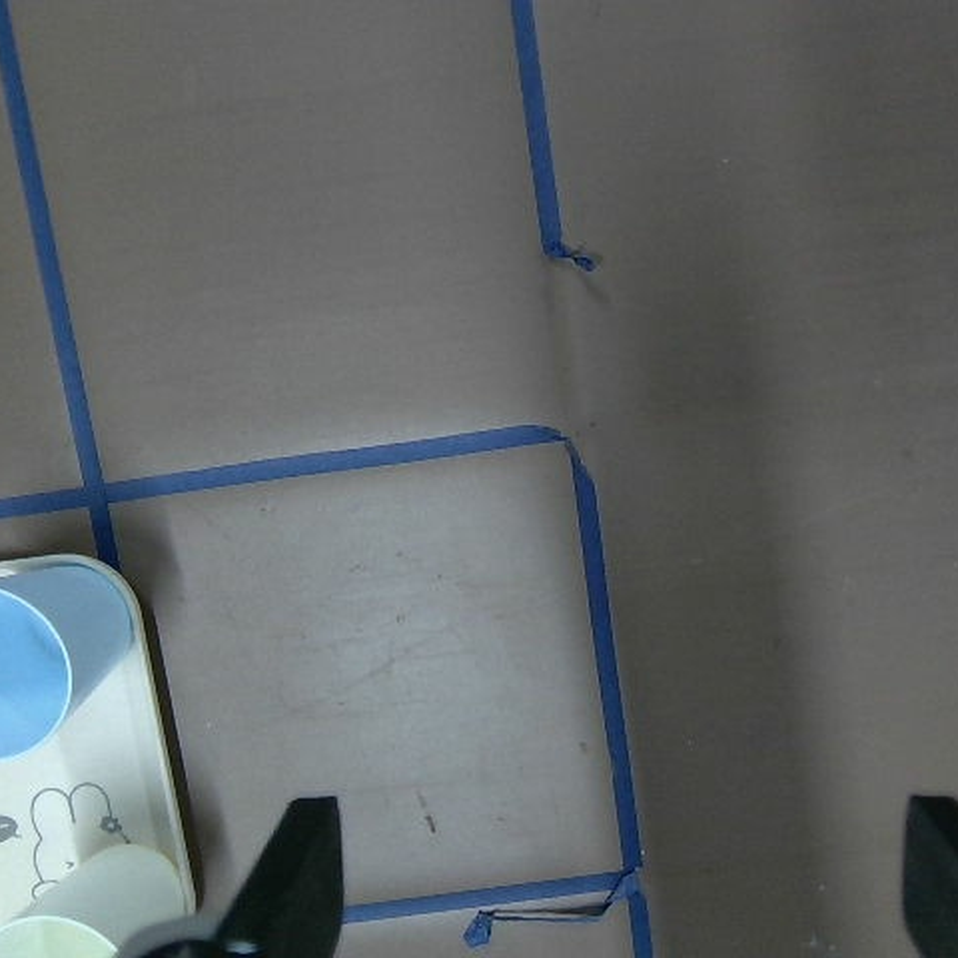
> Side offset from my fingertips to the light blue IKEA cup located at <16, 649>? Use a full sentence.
To line the gripper up with the light blue IKEA cup located at <16, 649>, it needs to move 28.1 centimetres left.
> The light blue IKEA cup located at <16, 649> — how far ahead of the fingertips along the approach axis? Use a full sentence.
To be level with the light blue IKEA cup located at <16, 649>, the gripper must still advance 28.7 centimetres.
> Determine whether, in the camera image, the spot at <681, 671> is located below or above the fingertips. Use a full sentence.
In the camera image, the spot at <681, 671> is above the fingertips.
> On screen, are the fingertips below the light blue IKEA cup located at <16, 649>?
Yes.
